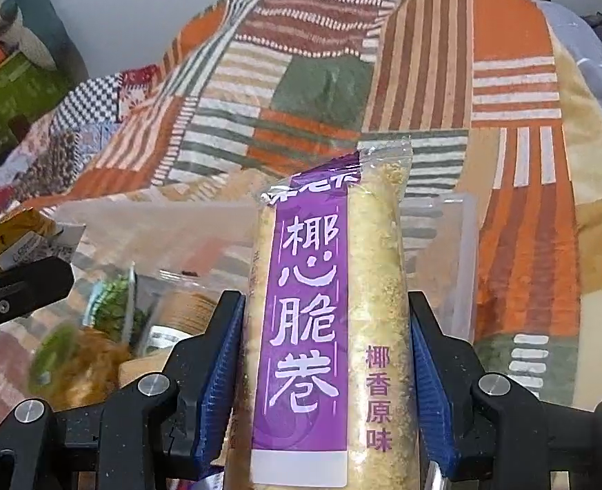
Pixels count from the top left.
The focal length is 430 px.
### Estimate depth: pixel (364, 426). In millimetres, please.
82 millimetres

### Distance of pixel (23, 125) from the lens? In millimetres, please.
1082 millimetres

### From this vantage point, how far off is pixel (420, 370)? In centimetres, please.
9.1 centimetres

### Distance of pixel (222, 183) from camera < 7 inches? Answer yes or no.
no

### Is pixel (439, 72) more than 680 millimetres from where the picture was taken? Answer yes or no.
no

